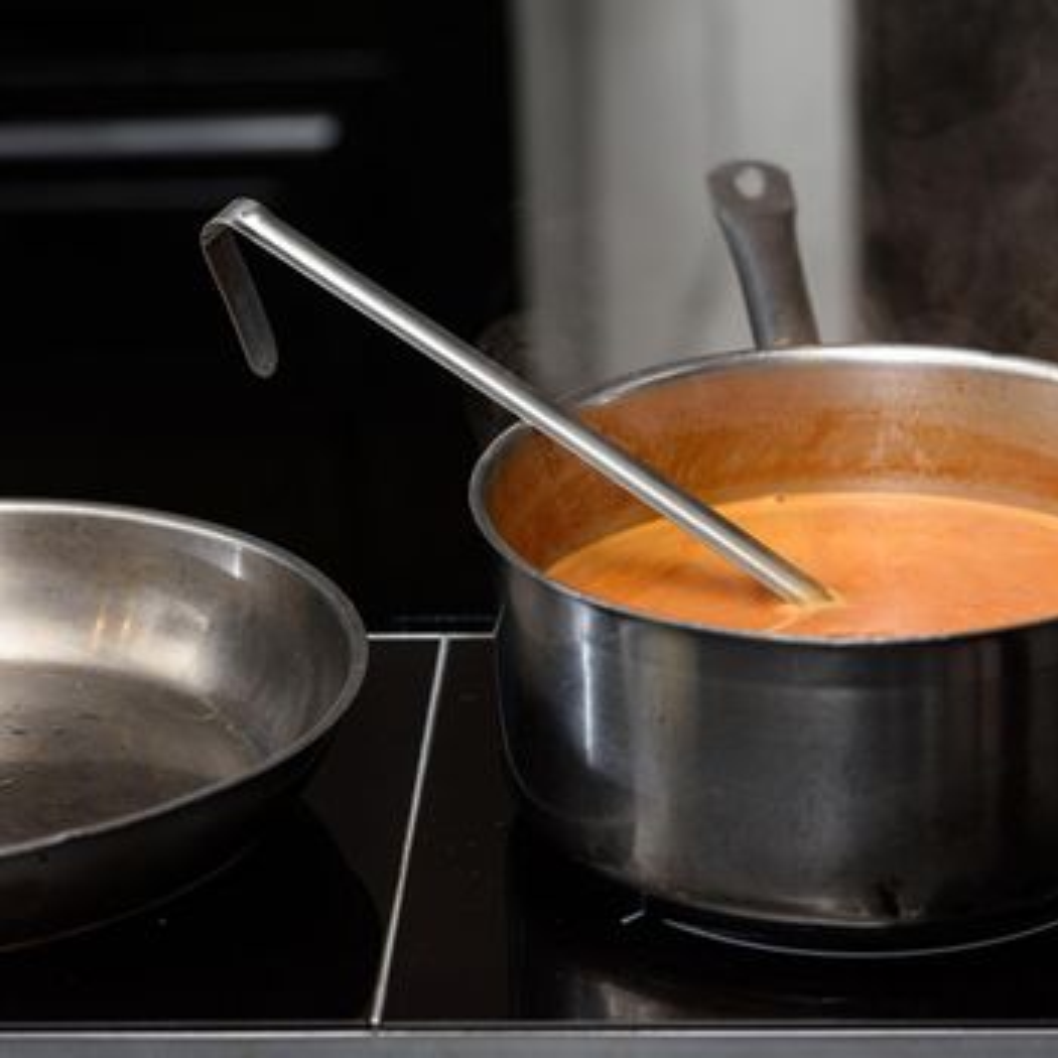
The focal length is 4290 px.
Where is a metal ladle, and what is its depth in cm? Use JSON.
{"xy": [473, 376], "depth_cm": 135.4}
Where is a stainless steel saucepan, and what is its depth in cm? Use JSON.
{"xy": [860, 714], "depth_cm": 126.2}
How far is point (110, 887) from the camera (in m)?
1.297
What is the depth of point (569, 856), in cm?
134.7
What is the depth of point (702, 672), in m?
1.265
